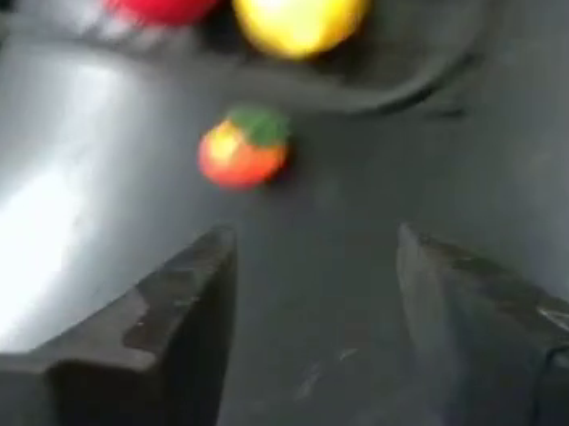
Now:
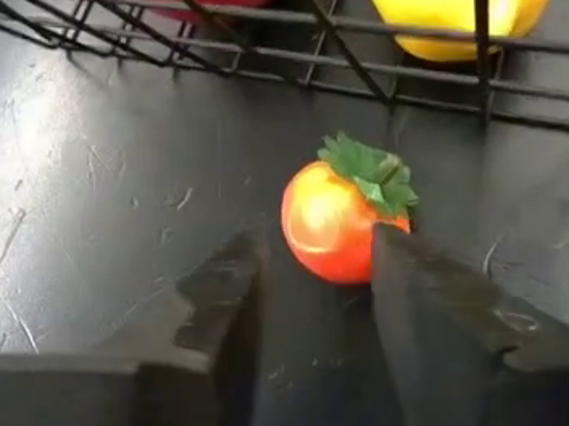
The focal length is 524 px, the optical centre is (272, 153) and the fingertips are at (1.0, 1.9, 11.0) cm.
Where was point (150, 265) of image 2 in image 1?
[154, 174]
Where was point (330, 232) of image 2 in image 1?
[224, 159]
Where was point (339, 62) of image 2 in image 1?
[241, 58]
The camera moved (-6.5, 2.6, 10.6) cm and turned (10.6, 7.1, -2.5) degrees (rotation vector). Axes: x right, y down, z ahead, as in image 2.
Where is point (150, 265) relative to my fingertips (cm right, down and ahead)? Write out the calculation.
Same point in image 1: (154, 174)
Lens distortion: small
Without the rotation = (154, 174) rotated by (-10.6, -7.1, 2.5) degrees = (76, 269)
Disparity in x = 76 − 150 = -74 px
Pixels from centre = 76 − 272 = -196 px
Depth = (focal length × move right − pixels from centre × move ahead) ÷ disparity = (524 × (-6.5) − (-196) × 10.6) ÷ (-74) = (-3406 − (-2077.6)) ÷ (-74) = -1328.4 ÷ (-74) = 18.0 cm
Right of the camera = (x − centre x) × depth ÷ focal length = (150 − 272) × 18.0 ÷ 524 = -4.2 cm
Down from the camera = (y − centre y) × depth ÷ focal length = (265 − 153) × 18.0 ÷ 524 = 3.8 cm
Offset = (right, down, depth) − fingertips = (-4.2, 3.8, 18.0) − (1.0, 1.9, 11.0) = (-5.2, 1.9, 7.0) cm
Would closing now pinch that exact spot? no
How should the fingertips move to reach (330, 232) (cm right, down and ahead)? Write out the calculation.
Same point in image 1: (224, 159)
Lens distortion: small
Without the rotation = (224, 159) rotated by (-10.6, -7.1, 2.5) degrees = (153, 255)
Disparity in x = 153 − 330 = -177 px
Pixels from centre = 153 − 272 = -119 px
Depth = (focal length × move right − pixels from centre × move ahead) ÷ disparity = (524 × (-6.5) − (-119) × 10.6) ÷ (-177) = (-3406 − (-1261.4)) ÷ (-177) = -2144.6 ÷ (-177) = 12.1 cm
Right of the camera = (x − centre x) × depth ÷ focal length = (330 − 272) × 12.1 ÷ 524 = 1.3 cm
Down from the camera = (y − centre y) × depth ÷ focal length = (232 − 153) × 12.1 ÷ 524 = 1.8 cm
Offset = (right, down, depth) − fingertips = (1.3, 1.8, 12.1) − (1.0, 1.9, 11.0) = (0.3, -0.1, 1.1) cm
Would closing now pinch that exact spot? maybe
